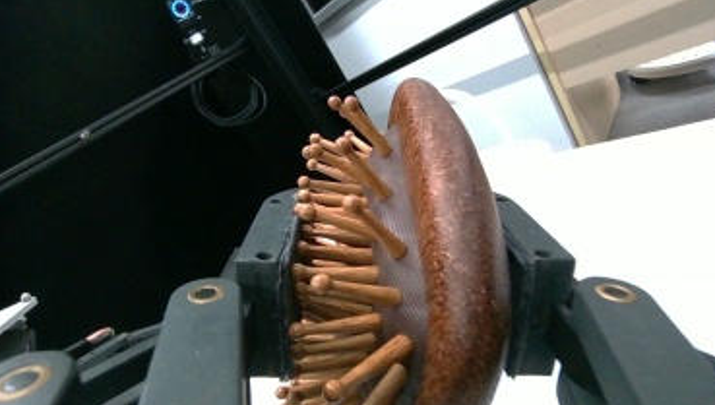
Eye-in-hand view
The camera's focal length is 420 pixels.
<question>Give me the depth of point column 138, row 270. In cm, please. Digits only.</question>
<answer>129.6</answer>
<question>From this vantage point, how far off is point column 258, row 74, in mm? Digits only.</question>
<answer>1581</answer>
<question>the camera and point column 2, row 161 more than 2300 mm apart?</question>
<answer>No.</answer>
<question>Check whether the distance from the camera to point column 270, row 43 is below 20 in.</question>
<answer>No.</answer>
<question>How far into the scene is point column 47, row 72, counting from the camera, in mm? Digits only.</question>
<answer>1169</answer>
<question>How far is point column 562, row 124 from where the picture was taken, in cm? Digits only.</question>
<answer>143.8</answer>
